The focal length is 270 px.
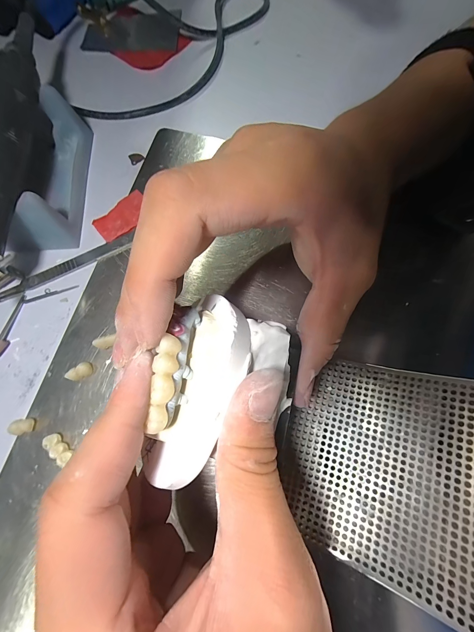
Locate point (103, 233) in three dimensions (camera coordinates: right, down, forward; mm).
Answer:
(-99, -61, 203)

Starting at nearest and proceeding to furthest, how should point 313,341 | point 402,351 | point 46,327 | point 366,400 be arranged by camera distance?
point 313,341 → point 366,400 → point 46,327 → point 402,351

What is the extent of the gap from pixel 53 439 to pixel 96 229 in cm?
14.4

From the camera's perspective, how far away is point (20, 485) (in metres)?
0.160

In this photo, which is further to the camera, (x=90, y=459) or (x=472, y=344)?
(x=472, y=344)

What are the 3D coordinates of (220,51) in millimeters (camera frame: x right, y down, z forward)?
(-16, -245, 254)

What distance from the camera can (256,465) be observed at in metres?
0.084

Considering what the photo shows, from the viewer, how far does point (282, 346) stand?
0.112 meters

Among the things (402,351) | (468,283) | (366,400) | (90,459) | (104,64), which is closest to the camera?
(90,459)

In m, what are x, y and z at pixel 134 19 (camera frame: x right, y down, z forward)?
(-0.104, -0.300, 0.277)

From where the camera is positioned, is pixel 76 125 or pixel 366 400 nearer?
pixel 366 400

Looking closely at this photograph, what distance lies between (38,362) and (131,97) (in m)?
0.278

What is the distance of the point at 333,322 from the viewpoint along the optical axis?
0.117 metres

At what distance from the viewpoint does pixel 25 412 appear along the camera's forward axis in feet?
0.561

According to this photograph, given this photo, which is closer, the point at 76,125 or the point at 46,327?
the point at 46,327

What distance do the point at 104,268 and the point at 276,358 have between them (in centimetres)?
15.0

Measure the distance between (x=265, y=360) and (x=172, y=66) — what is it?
0.973ft

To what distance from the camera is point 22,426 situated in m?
0.163

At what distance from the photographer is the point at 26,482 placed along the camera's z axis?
0.160m

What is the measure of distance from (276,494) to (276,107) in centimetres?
47.7

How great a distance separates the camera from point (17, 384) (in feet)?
0.580

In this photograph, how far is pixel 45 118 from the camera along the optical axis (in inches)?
7.97

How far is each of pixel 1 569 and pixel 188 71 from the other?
15.46 inches
